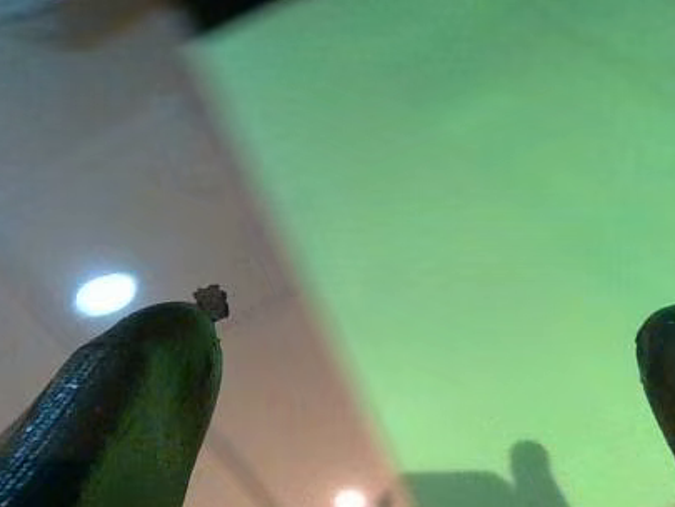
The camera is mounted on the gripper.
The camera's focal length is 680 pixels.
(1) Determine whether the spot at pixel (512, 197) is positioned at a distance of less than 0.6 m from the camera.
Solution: Yes
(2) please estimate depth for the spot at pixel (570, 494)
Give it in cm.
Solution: 25.9 cm
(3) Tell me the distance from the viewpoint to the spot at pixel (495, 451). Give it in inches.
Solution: 11.0 in
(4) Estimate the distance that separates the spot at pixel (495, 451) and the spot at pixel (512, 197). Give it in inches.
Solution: 5.8 in
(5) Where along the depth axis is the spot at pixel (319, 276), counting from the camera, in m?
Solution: 0.371 m
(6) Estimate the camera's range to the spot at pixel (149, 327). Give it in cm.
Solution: 8.7 cm
